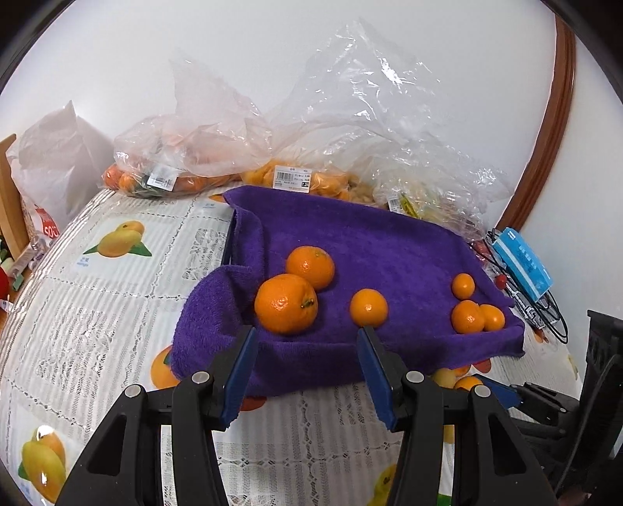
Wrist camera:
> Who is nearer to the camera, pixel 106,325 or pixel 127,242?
pixel 106,325
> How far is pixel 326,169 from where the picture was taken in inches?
12.7
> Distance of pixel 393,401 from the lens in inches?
2.6
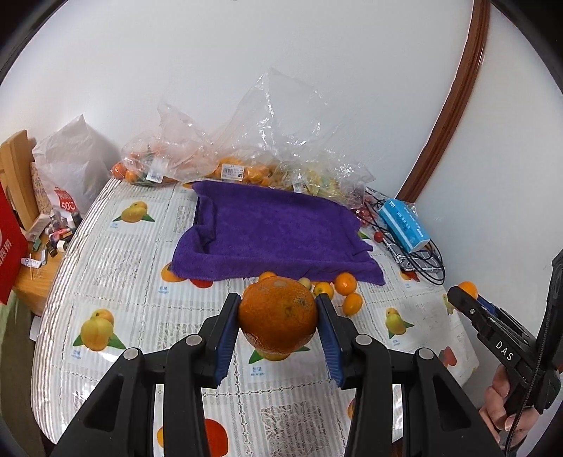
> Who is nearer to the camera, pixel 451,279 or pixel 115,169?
pixel 115,169
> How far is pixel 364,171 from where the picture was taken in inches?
15.4
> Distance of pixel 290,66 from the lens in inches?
15.9
